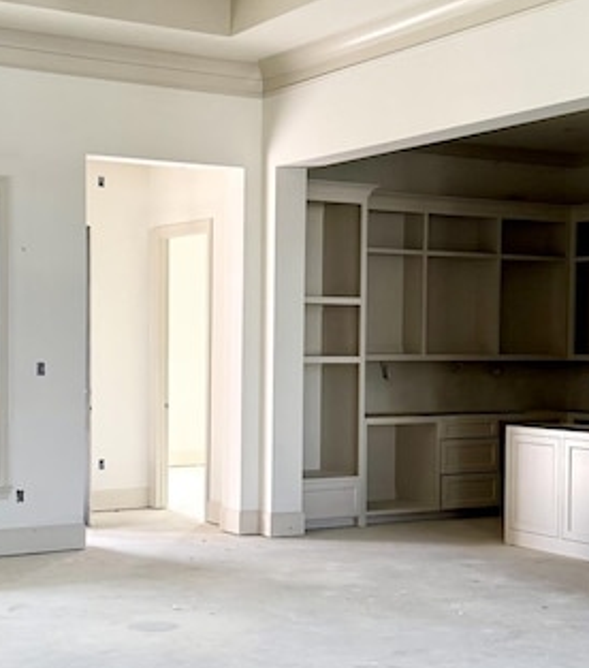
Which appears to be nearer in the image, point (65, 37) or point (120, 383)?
point (65, 37)

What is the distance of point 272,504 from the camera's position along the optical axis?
8187 millimetres

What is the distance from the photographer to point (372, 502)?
921cm

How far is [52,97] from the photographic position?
24.2ft

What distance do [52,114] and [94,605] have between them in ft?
10.2

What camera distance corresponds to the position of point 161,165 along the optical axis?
824 cm

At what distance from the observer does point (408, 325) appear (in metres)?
9.69

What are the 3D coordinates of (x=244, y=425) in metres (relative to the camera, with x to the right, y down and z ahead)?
(-0.35, 0.62, 8.16)

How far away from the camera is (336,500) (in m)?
8.67

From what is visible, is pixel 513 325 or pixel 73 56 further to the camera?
pixel 513 325

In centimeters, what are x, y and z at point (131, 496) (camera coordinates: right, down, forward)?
(-125, 123, 916)

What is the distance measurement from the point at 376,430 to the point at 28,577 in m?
3.54

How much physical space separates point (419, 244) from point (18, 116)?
143 inches

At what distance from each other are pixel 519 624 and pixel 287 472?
2.64 meters

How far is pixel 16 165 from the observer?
728cm

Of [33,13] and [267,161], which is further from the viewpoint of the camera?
[267,161]

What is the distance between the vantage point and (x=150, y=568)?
7.02m

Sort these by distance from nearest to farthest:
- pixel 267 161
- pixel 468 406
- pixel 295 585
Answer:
pixel 295 585
pixel 267 161
pixel 468 406

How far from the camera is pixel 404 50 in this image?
22.9 ft

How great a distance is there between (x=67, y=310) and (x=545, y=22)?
11.2 feet

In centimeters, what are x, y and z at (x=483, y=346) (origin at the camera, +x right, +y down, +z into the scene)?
(155, 9, 998)

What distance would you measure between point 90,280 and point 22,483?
1.96m

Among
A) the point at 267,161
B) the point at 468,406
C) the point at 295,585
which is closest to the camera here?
the point at 295,585
